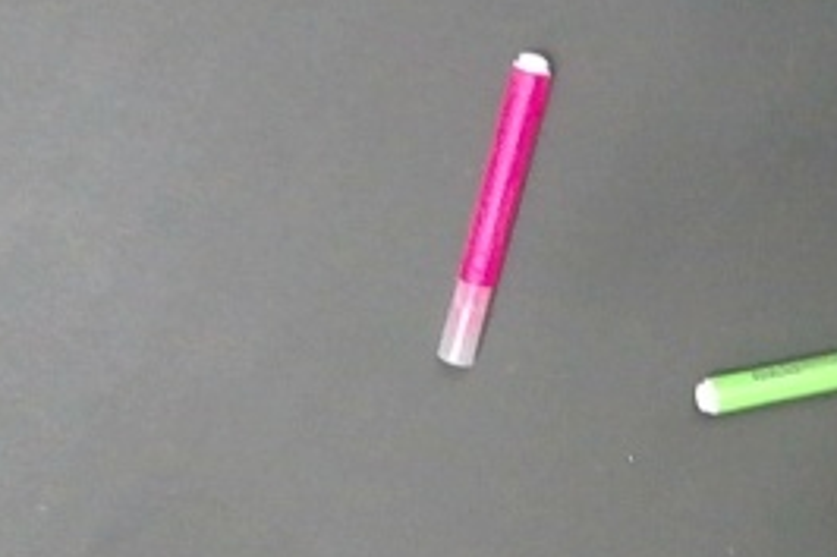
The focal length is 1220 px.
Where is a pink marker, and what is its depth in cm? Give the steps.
Position in the image: (527, 89)
Edges: (453, 362), (537, 55)
Size in the image = sqrt((537 - 453)^2 + (362 - 55)^2) = 318 px
Physical size ≈ 13.4 cm
Depth = focal length * physical size / size in the image = 1220 * 13.4 / 318 = 51.4 cm
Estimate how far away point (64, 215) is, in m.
0.51
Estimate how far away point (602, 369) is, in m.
0.54
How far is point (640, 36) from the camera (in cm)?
51.0
